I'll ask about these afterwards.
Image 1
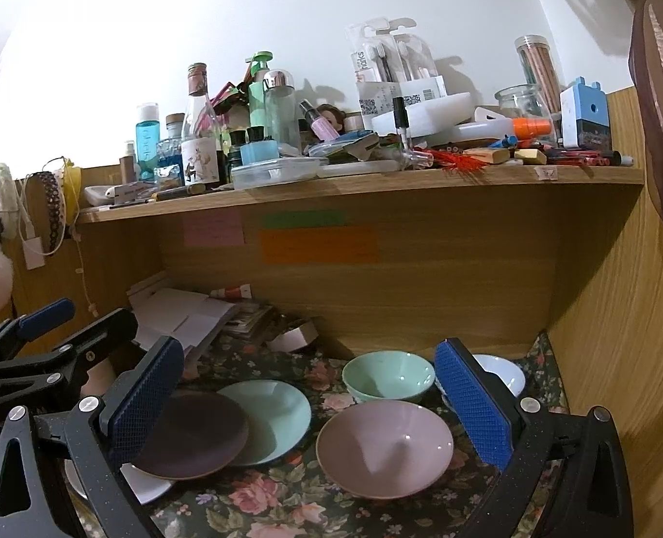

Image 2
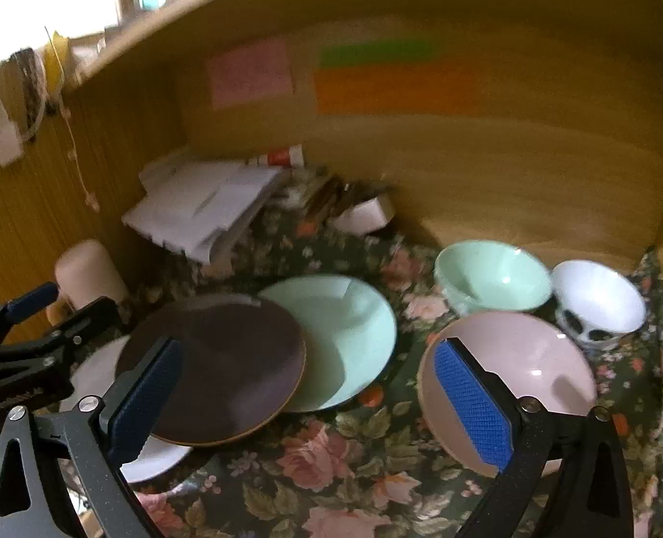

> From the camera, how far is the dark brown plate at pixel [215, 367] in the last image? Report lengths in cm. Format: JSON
{"result_cm": 28.6}
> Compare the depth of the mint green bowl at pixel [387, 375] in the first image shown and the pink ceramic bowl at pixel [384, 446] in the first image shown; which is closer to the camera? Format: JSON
{"result": "pink ceramic bowl"}
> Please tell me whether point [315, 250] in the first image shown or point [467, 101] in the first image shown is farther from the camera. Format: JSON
{"result": "point [315, 250] in the first image shown"}
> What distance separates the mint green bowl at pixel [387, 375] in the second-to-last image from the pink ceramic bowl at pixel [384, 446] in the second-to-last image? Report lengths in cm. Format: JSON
{"result_cm": 16.5}
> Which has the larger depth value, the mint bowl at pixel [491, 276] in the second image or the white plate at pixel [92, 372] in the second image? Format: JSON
{"result": "mint bowl"}
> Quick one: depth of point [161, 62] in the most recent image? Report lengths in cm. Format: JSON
{"result_cm": 29.7}
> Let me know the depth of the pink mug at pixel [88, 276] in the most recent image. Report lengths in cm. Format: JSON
{"result_cm": 26.8}
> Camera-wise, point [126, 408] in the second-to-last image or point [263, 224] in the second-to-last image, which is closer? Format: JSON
{"result": "point [126, 408] in the second-to-last image"}
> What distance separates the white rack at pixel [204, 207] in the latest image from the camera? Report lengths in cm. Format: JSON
{"result_cm": 31.8}
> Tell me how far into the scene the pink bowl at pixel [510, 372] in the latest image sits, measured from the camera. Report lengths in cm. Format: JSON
{"result_cm": 23.5}
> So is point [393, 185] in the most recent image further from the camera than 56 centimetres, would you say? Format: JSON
{"result": false}
